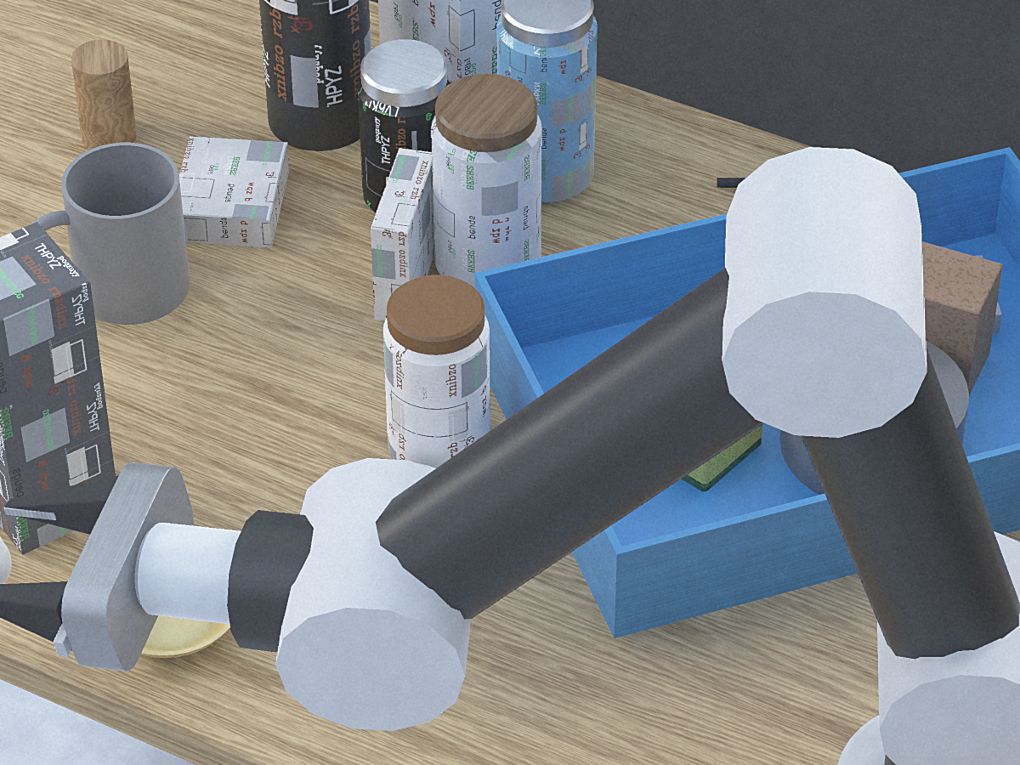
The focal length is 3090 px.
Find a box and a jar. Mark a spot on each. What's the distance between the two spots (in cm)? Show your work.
Box: pixel (233, 190), depth ≈ 211.9 cm
Jar: pixel (485, 175), depth ≈ 200.2 cm
Difference in the image plane ≈ 17.4 cm
Depth difference = 211.9 - 200.2 = 11.7 cm
Straight-line distance = √(difference in the image plane² + depth difference²) = √(17.4² + 11.7²) = 21.0 cm
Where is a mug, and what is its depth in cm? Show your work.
Position in the image: (126, 230)
Opposite edges: (78, 157), (179, 304)
Size in pixels = √((179 - 78)² + (304 - 157)²) = 178 px
Physical size ≈ 11.9 cm
Distance from the camera = focal length · physical size / size in pixels = 3090 · 11.9 / 178 = 206.6 cm
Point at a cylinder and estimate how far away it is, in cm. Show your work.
Position in the image: (104, 93)
Opposite edges: (76, 97), (131, 90)
Size in pixels = √((131 - 76)² + (97 - 90)²) = 55 px
Physical size ≈ 3.9 cm
Distance from the camera = focal length · physical size / size in pixels = 3090 · 3.9 / 55 = 219.1 cm
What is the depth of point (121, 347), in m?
2.047
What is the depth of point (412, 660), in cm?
154.9
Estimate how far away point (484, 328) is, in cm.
189.9
